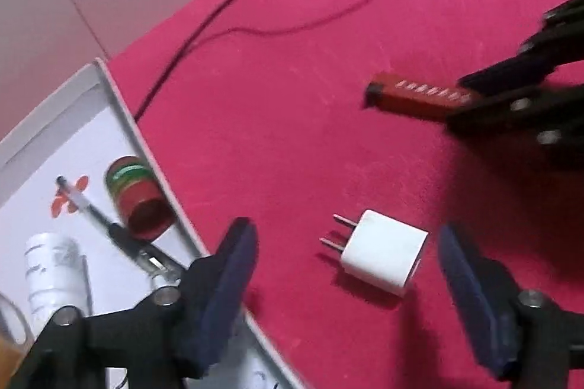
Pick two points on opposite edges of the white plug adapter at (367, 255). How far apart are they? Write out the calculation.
Actual size ≈ 2.8 cm
Edges: (358, 278), (384, 215)
Apparent size = √((384 - 358)² + (278 - 215)²) = 68 px
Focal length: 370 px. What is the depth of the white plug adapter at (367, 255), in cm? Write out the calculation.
Distance = focal length × actual size / apparent size = 370 × 2.8 / 68 = 15.2 cm
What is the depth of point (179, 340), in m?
0.07
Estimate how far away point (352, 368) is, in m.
0.13
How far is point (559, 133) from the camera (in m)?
0.14
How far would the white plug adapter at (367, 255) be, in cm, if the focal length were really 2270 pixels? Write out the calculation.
Distance = focal length × actual size / apparent size = 2270 × 2.8 / 68 = 93.5 cm
